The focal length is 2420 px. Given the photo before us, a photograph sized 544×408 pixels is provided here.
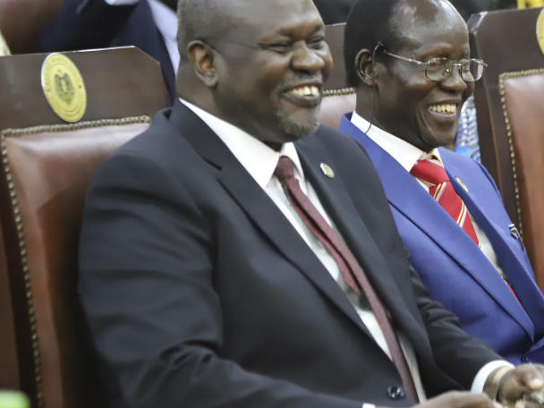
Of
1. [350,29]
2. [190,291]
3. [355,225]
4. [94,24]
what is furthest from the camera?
[94,24]

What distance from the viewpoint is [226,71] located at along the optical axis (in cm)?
314

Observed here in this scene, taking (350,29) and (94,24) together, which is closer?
(350,29)

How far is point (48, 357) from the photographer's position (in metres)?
3.10

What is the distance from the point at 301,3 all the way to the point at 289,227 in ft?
1.03

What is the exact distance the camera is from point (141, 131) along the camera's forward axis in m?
3.57

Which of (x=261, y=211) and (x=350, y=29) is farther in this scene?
(x=350, y=29)

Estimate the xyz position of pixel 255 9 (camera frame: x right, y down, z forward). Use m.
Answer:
(-0.02, -0.25, 3.12)

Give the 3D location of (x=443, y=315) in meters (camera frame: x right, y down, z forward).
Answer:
(0.25, 0.16, 3.46)

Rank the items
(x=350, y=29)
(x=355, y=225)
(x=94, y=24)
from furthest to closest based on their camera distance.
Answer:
(x=94, y=24) → (x=350, y=29) → (x=355, y=225)

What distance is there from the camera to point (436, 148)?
12.9 ft

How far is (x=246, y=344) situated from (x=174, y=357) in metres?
0.21

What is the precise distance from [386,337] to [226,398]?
472mm

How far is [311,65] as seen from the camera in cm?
316

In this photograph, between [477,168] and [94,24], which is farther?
[94,24]

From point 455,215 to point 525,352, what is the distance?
0.25 m

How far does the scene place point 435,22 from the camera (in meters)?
3.83

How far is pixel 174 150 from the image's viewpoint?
303cm

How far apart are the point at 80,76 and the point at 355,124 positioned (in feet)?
2.03

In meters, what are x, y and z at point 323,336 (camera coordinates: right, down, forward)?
(0.06, 0.16, 2.96)

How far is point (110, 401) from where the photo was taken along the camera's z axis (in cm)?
319

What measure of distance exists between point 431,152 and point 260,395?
124cm

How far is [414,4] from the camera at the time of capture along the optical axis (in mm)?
3833
